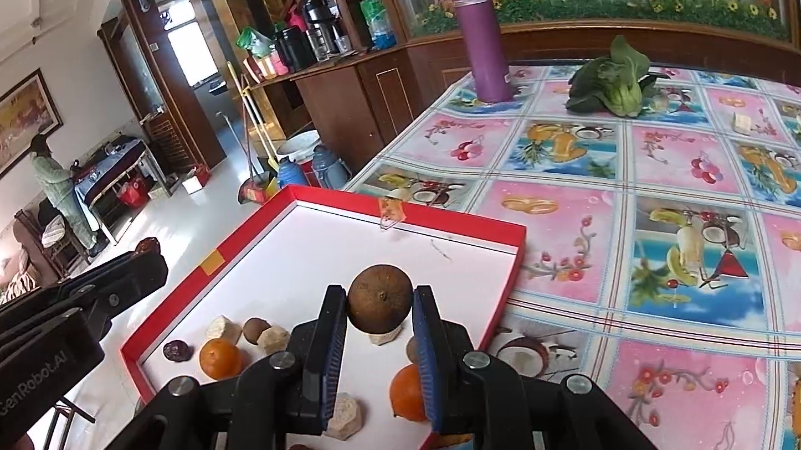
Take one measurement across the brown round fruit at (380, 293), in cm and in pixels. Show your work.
Real size ~ 2.5 cm
Edge pixels: (380, 264), (380, 334)
Size in the image = 334 - 264 = 70 px
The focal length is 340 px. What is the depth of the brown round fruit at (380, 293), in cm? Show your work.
Distance from the camera = focal length * real size / size in the image = 340 * 2.5 / 70 = 12.1 cm
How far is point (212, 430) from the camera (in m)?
0.061
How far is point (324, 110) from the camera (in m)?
1.683
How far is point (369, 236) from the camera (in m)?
0.311
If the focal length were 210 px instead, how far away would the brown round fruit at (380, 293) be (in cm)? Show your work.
Distance from the camera = focal length * real size / size in the image = 210 * 2.5 / 70 = 7.5 cm
